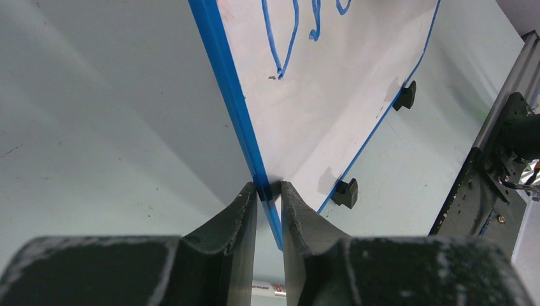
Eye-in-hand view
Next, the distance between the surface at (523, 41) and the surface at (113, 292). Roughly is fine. 763 millimeters
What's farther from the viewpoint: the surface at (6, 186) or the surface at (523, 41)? the surface at (523, 41)
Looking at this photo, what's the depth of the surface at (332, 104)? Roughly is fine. 167 millimeters
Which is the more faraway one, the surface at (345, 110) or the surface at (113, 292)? the surface at (345, 110)
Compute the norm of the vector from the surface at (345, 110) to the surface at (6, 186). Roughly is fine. 223 millimeters
